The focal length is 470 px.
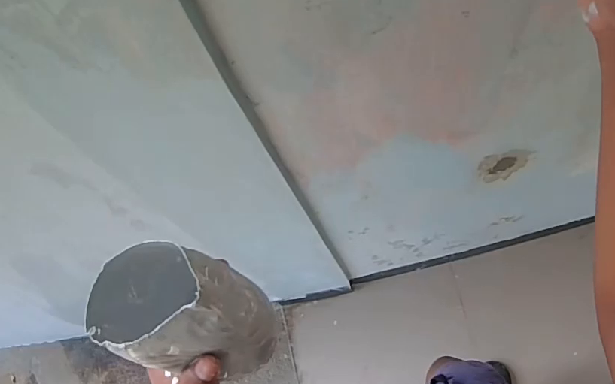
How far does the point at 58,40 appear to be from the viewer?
1.375ft

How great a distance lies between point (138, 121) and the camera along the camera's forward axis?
56.8cm

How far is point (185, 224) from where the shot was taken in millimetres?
869

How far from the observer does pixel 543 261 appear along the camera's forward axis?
149.4 centimetres

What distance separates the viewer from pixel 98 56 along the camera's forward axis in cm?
45.0

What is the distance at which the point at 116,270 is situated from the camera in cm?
29.4
